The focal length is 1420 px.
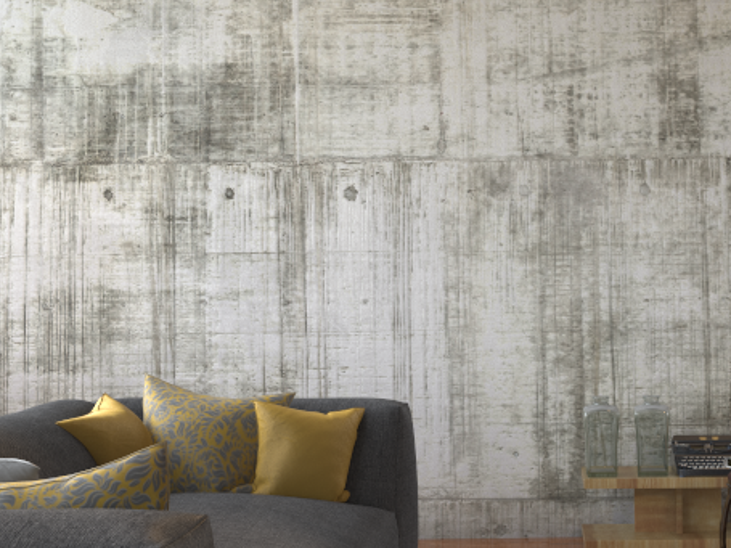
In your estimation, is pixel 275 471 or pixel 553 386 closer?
pixel 275 471

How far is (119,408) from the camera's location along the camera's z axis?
4529 millimetres

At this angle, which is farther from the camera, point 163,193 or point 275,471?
point 163,193

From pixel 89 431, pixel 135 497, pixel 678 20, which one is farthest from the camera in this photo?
pixel 678 20

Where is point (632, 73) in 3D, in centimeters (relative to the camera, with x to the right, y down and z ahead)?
(132, -100, 694)

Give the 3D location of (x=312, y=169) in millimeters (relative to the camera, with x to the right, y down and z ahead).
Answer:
(-258, -520, 7128)

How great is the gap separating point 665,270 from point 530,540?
4.80ft

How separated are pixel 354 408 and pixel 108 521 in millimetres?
2439

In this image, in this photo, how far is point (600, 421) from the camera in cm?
638

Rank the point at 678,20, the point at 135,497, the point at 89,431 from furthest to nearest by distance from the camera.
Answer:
the point at 678,20, the point at 89,431, the point at 135,497

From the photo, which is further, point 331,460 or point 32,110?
point 32,110

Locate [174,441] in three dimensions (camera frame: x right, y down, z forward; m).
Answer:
(-0.57, 0.50, 4.46)

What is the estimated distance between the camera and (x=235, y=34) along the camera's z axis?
7.19m

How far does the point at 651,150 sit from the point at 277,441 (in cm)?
320

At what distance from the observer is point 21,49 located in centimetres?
732

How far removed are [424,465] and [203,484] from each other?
274 centimetres

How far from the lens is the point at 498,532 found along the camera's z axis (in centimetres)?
698

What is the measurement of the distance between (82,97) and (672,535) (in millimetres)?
3580

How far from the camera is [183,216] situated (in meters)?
7.20

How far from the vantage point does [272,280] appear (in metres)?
7.14

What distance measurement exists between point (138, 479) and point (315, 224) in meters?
4.78

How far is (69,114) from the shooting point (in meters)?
7.28

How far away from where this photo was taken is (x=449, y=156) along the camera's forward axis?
7046mm
